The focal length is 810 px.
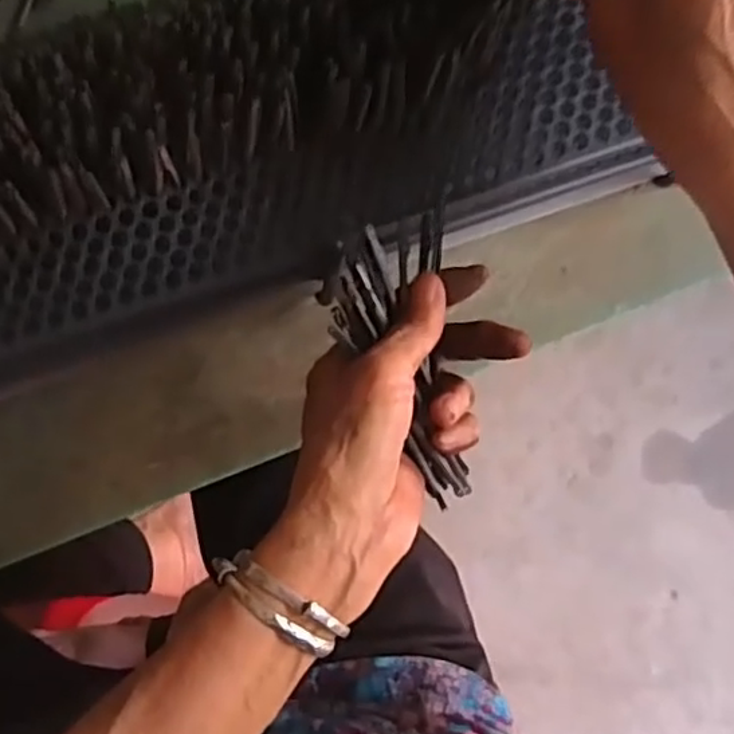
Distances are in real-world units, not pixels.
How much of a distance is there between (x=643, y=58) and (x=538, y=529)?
33.47 inches

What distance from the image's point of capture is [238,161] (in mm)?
406

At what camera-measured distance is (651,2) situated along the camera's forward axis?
341mm

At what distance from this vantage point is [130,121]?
36.6cm

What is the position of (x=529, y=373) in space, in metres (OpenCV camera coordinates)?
(0.208, 0.016, 1.100)

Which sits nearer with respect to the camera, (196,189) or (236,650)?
(236,650)

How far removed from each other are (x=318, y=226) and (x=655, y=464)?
35.33 inches

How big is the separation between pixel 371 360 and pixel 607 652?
936 millimetres

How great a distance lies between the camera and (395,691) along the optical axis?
47.2 centimetres

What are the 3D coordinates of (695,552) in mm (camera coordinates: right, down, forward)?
(449, 264, 1148)

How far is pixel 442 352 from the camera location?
376 mm

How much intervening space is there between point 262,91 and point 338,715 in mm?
334

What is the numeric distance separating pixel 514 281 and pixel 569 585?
73.6 cm

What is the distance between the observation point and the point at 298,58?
0.393 meters

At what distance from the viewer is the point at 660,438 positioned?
1164mm

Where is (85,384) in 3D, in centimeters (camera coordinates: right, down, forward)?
(-16.1, 1.1, 44.4)

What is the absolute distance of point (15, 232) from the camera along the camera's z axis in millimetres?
378

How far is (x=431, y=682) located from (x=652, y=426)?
0.779 m

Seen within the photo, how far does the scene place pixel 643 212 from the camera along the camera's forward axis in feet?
1.726

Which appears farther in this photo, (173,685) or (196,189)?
(196,189)
